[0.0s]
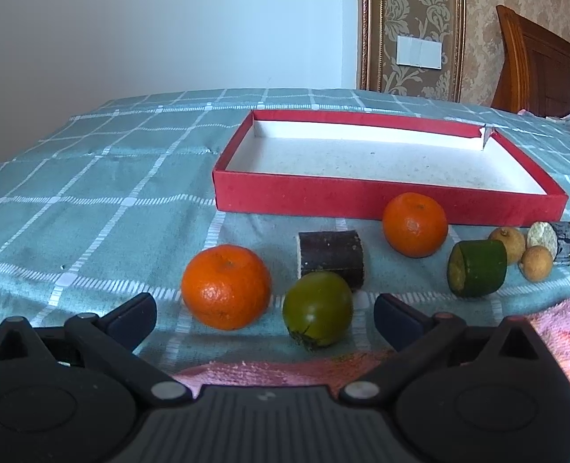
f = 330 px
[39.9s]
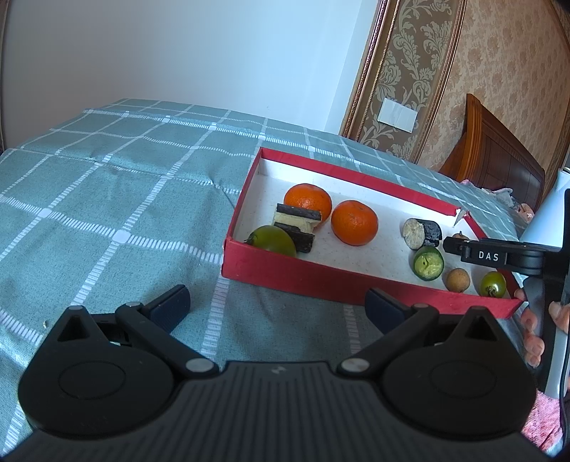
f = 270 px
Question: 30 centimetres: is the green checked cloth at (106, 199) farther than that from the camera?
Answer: no

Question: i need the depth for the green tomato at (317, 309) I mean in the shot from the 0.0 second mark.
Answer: 13.9 centimetres

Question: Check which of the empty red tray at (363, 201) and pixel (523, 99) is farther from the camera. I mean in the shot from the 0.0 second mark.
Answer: pixel (523, 99)

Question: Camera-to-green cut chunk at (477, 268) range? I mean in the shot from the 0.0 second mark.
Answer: 16.1 centimetres

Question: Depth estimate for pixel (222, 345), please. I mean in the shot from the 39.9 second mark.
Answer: 13.5 centimetres

